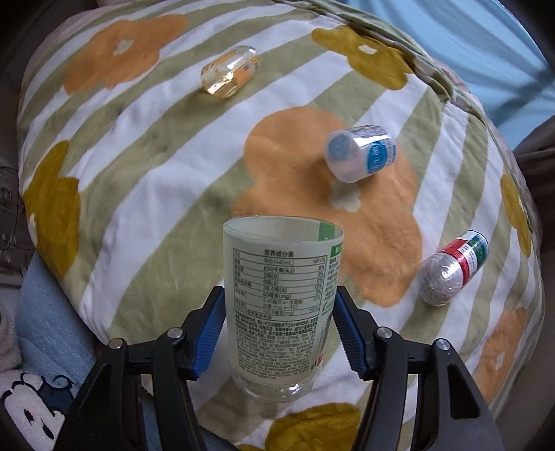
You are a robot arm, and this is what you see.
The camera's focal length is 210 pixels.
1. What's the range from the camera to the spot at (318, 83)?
27.7 cm
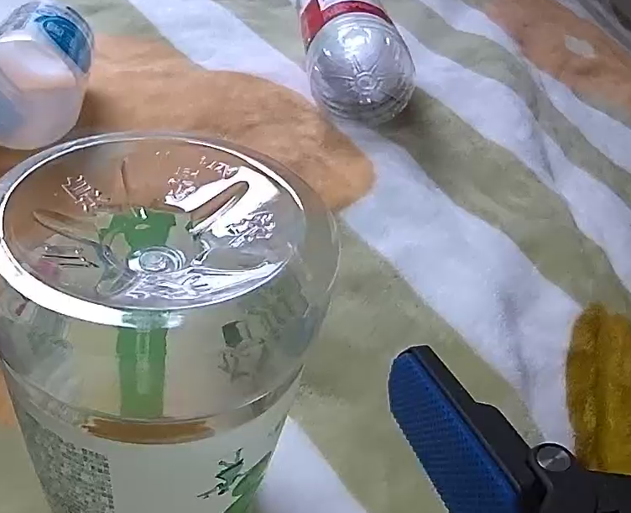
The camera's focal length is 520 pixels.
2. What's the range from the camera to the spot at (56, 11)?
22.5 cm
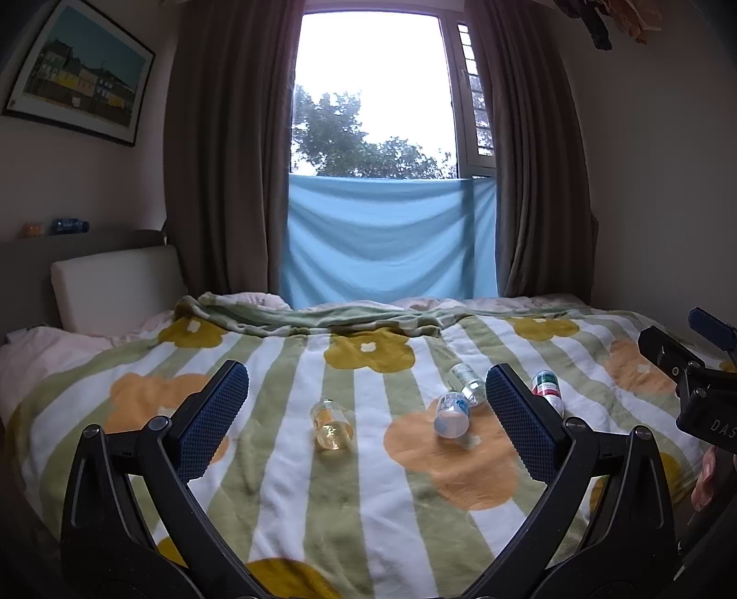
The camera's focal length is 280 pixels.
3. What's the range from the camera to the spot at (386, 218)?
130.5 cm
